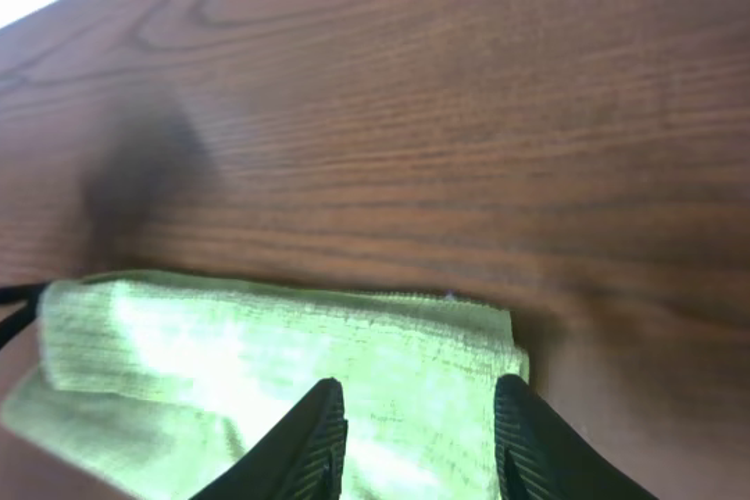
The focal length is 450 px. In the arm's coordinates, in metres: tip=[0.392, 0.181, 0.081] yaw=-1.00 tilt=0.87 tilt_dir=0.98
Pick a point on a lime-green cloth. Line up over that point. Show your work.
Lime-green cloth: pixel (185, 356)
Where the gripper would land: (516, 412)
Error right in the picture: about -0.162 m
Error up in the picture: about 0.026 m
Picture right, in the arm's axes = (cos(yaw), sin(yaw)) = (cos(-1.00), sin(-1.00)) = (0.540, -0.841)
Picture up, in the arm's axes = (-sin(yaw), cos(yaw)) = (0.841, 0.540)
Move = error right * picture right + error up * picture up = -0.162 * (0.540, -0.841) + 0.026 * (0.841, 0.540) = (-0.066, 0.150) m
Goal = tip + move = (0.392, 0.181) + (-0.066, 0.150) = (0.326, 0.331) m
Length of the move = sqrt((-0.066)^2 + 0.150^2) = 0.164 m
Lined up to begin with (within 0.02 m)? 0.164 >= 0.02, so no
